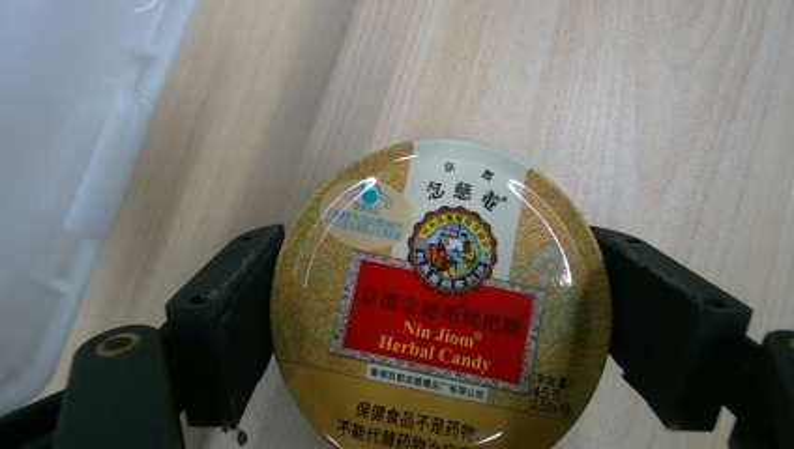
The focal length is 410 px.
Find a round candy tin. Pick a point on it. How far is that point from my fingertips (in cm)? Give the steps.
Where the fingertips would meet: pixel (431, 251), depth ≈ 11.4 cm
Round candy tin: pixel (442, 311), depth ≈ 7.2 cm
Forward = object depth - fingertip depth = 7.2 - 11.4 = -4.2 cm
Right of the fingertips ≈ -0.1 cm
Down from the fingertips ≈ 0.8 cm
Distance = sqrt(forward^2 + right^2 + down^2) = sqrt((-4.2)^2 + (-0.1)^2 + 0.8^2) = 4.3 cm
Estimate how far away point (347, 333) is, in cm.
7.2
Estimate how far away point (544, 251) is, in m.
0.074
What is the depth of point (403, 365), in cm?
7.1
